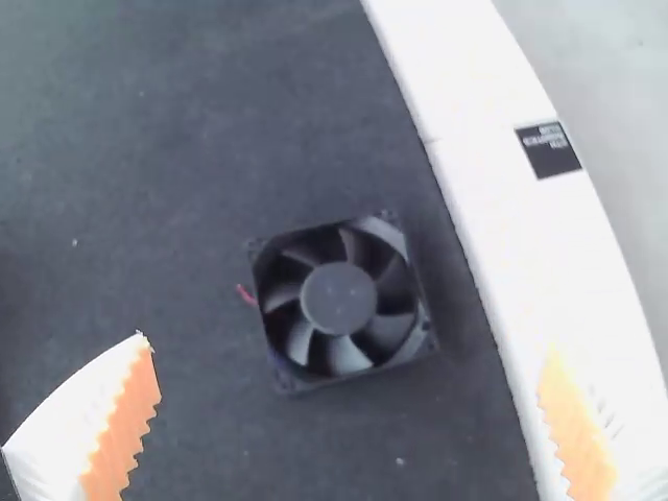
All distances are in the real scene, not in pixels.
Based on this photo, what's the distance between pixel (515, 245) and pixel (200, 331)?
About 0.214 m.

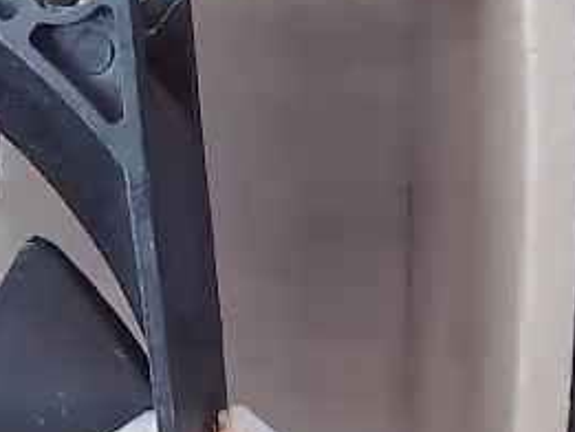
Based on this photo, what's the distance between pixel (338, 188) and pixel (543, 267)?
About 0.090 m.

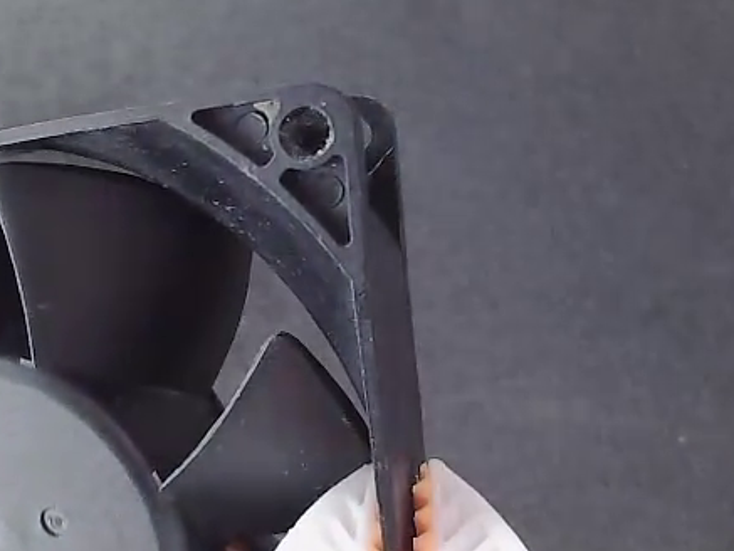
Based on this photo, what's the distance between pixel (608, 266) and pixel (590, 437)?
About 0.060 m.

